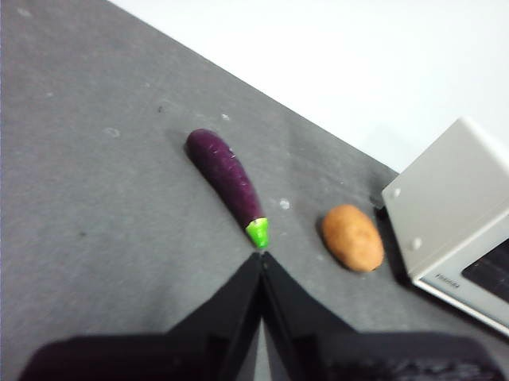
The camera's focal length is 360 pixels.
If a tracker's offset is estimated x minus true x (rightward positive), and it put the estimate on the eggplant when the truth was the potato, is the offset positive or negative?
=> Negative
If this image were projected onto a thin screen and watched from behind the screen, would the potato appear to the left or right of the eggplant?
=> Left
